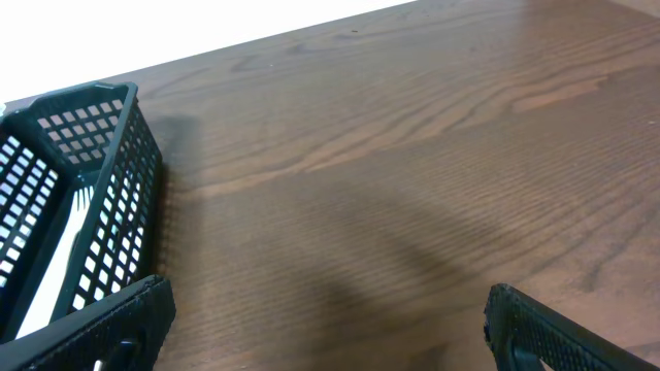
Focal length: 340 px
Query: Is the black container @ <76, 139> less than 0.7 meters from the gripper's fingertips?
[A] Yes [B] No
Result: [A]
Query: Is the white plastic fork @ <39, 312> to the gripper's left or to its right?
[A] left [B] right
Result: [A]
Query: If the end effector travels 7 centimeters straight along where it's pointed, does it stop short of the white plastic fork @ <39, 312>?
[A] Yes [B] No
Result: [A]
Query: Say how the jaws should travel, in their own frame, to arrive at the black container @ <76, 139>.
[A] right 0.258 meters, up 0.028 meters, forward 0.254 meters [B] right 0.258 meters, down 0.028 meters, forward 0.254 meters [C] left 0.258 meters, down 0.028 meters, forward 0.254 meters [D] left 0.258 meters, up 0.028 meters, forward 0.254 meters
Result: [C]
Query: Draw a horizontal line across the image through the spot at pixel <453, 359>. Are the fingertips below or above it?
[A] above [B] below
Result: [A]
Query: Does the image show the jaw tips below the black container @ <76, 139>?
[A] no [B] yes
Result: [B]
